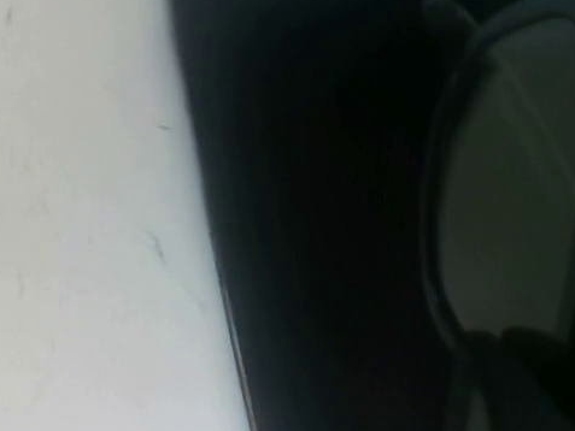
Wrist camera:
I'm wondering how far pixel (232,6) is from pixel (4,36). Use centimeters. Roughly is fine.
6 cm
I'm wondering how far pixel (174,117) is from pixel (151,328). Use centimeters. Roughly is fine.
6 cm
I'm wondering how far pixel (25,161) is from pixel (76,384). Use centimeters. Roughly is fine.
7 cm
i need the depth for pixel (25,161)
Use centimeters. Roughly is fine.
21 cm
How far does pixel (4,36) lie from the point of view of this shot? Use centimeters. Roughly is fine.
20 cm
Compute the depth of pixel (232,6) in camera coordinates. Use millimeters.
204 mm
